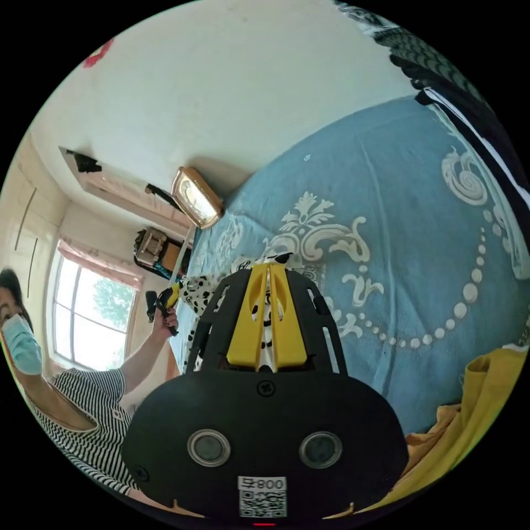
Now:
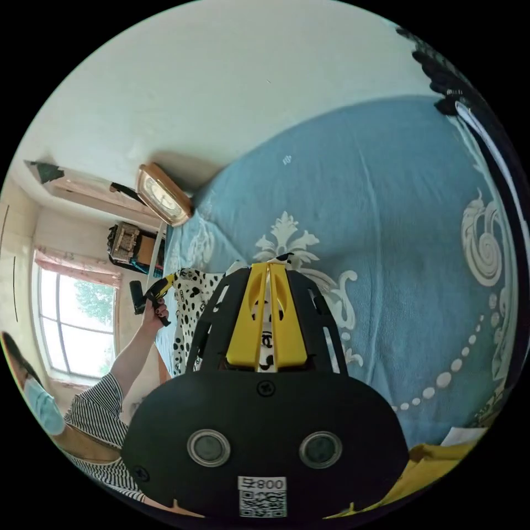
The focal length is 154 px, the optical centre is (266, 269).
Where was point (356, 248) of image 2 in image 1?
[362, 201]
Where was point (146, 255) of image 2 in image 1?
[170, 262]
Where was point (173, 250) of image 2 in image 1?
[200, 250]
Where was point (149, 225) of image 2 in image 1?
[176, 233]
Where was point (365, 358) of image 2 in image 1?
[386, 284]
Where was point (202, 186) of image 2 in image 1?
[233, 191]
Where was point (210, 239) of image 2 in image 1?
[239, 228]
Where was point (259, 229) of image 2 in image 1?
[285, 208]
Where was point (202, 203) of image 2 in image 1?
[232, 204]
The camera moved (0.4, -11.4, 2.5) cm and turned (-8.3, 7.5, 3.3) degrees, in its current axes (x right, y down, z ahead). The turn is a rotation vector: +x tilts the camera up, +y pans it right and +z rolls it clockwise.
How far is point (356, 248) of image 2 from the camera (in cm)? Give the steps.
Same point in image 1: (362, 201)
Lens distortion: too large to triangulate
Depth ~ 17.0 cm
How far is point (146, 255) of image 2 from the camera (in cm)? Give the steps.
Same point in image 1: (170, 262)
Lens distortion: too large to triangulate
Depth ~ 180.0 cm
